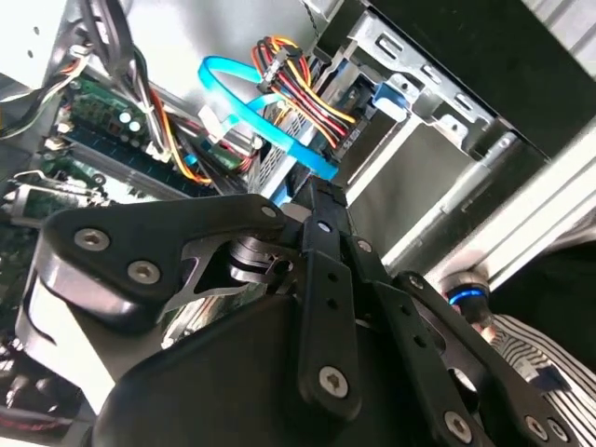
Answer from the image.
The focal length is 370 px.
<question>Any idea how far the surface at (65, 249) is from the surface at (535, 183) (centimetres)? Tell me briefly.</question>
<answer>approx 45.8cm</answer>
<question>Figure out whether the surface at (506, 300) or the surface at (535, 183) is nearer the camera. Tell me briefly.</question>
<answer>The surface at (535, 183) is closer to the camera.</answer>
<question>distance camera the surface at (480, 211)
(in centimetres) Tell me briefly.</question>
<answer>About 19.7cm from the camera.</answer>
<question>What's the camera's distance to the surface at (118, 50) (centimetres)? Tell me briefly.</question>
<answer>Roughly 19.3cm.</answer>
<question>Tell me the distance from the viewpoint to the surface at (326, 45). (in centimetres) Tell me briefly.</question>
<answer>Roughly 14.9cm.</answer>
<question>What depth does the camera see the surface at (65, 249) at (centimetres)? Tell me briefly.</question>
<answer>6.7cm, roughly.</answer>
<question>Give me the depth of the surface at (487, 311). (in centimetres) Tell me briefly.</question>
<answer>The depth is 45.3cm.</answer>
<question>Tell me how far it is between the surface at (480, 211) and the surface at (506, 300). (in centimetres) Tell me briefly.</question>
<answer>Roughly 68.5cm.</answer>
